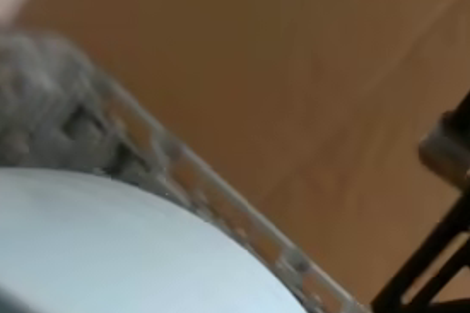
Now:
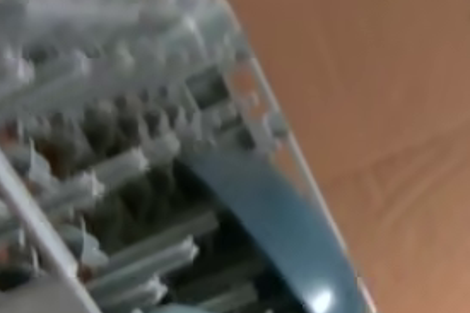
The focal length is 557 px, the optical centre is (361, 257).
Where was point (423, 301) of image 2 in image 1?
hidden
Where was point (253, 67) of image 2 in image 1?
[124, 96]
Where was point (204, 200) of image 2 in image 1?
out of view
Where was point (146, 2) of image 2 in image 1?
out of view
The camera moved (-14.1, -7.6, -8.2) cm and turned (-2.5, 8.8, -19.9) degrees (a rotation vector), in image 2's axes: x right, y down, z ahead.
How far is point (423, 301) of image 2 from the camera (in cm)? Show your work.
In image 1: hidden, so can't triangulate
Depth ≈ 92.3 cm
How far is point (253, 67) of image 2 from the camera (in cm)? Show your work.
In image 1: (124, 96)
Lens distortion: small
Without the rotation = (124, 96) rotated by (2.5, -8.8, 19.9) degrees = (94, -37)
Shift in x = 94 − 253 = -159 px
Pixels from centre = 94 − 361 = -267 px
Depth = (focal length × move right − pixels from centre × move ahead) / shift = (557 × (-14.1) − (-267) × (-8.2)) / (-159) = (-7853.7 − 2189.4) / (-159) = -10043.1 / (-159) = 63.2 cm
